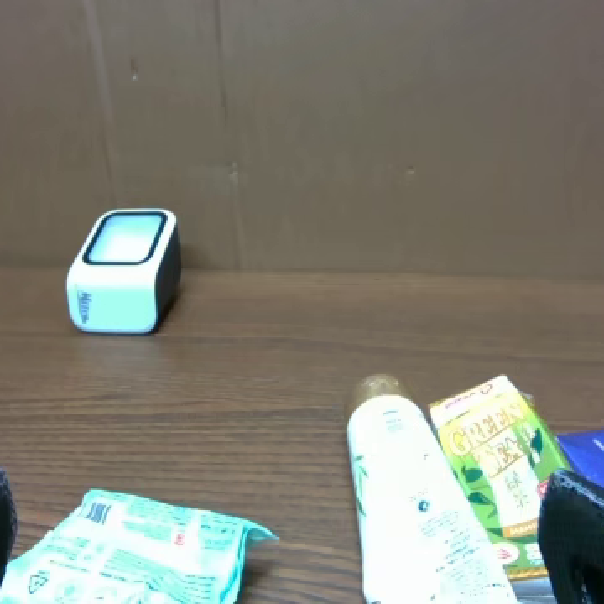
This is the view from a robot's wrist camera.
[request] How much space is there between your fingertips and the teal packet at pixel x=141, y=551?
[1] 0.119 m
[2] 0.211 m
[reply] [2]
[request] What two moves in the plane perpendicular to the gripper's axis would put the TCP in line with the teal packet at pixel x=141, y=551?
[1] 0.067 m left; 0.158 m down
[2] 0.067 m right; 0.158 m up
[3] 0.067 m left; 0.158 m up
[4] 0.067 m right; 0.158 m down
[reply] [1]
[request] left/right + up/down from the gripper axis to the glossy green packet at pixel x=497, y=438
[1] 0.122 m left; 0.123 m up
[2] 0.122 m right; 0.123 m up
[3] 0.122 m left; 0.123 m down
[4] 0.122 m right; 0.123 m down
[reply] [4]
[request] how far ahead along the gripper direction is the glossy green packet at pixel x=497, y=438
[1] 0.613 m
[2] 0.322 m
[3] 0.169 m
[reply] [3]
